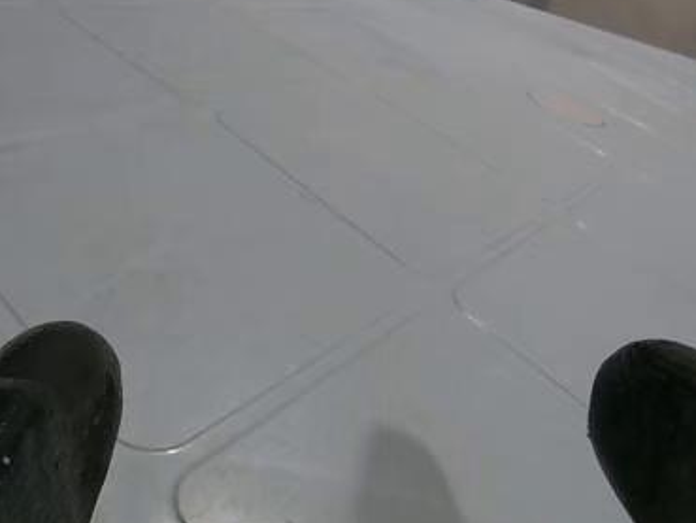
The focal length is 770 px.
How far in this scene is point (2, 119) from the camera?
0.220 metres

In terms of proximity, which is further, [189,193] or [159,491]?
[189,193]

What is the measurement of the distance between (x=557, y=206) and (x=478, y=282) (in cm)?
9.4

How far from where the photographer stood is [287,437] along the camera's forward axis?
14.4cm

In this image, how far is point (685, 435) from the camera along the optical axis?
84mm

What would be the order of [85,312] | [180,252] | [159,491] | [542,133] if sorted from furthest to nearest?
[542,133]
[180,252]
[85,312]
[159,491]

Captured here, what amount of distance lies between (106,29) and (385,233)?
0.170 m

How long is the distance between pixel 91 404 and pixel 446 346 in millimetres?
117

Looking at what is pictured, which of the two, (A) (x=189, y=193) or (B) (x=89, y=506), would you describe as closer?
(B) (x=89, y=506)

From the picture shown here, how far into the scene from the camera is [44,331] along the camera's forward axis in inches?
3.59

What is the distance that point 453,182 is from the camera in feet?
0.962

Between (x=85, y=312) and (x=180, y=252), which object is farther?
(x=180, y=252)

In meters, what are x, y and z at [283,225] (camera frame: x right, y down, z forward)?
(-0.018, -0.010, 0.219)

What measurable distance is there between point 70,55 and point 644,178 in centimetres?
26.9

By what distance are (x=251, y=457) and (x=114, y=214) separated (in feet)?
0.282

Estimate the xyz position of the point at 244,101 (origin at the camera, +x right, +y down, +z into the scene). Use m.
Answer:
(-0.040, -0.062, 0.301)

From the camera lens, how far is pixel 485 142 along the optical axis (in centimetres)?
35.3

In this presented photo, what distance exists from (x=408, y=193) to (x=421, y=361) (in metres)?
0.100

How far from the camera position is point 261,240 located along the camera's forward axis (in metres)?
0.207

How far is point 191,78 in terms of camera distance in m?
0.304

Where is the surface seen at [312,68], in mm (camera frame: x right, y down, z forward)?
(-17, -91, 368)

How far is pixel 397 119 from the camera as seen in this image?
34.1cm

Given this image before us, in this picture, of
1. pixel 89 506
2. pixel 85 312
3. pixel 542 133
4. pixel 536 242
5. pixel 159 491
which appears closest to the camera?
pixel 89 506
